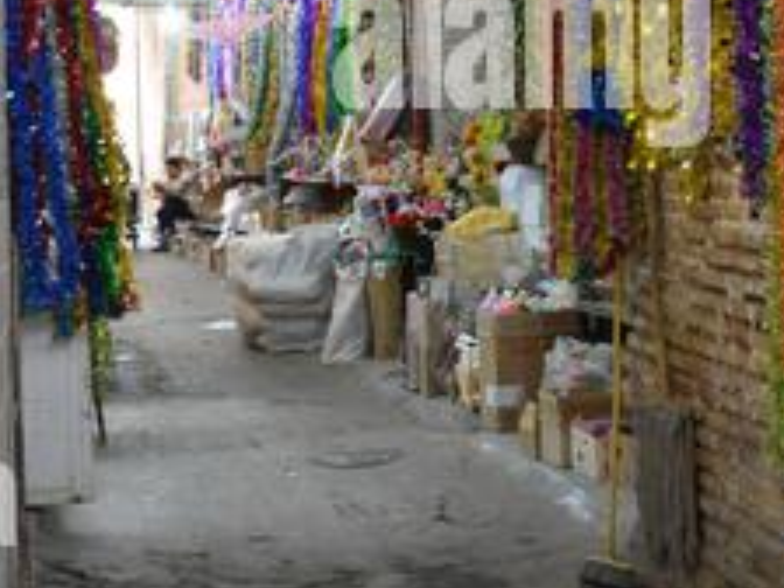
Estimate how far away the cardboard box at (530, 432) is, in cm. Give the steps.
Edges: (532, 400), (532, 458)
True span ≈ 31.6 cm
Span in pixels = 458 - 400 = 58 px
Focal length ≈ 1560 px
Distance = focal length * true span / span in pixels = 1560 * 31.6 / 58 = 849.9 cm
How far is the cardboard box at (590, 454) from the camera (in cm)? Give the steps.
Edges: (595, 419), (591, 481)
True span ≈ 30.6 cm
Span in pixels = sqrt((595 - 591)^2 + (481 - 419)^2) = 62 px
Distance = focal length * true span / span in pixels = 1560 * 30.6 / 62 = 769.9 cm
